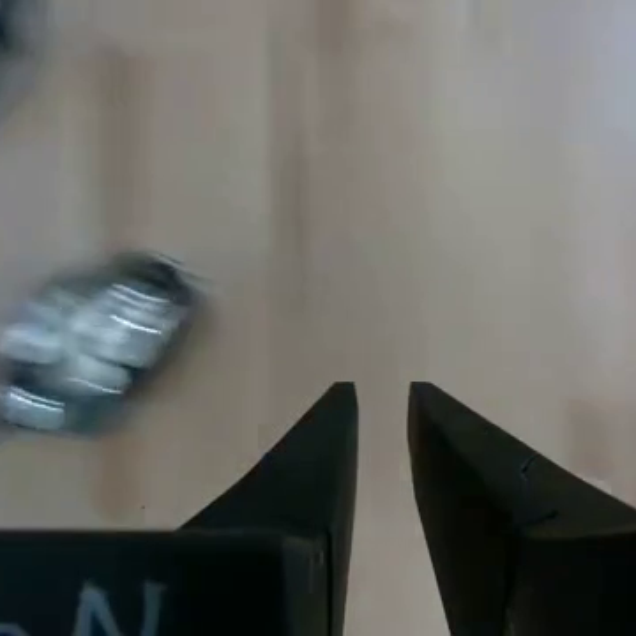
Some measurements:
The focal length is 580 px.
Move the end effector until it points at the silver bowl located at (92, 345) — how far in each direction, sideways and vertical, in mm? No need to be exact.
left 60 millimetres, then up 9 millimetres
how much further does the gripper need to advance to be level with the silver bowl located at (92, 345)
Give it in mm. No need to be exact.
10 millimetres
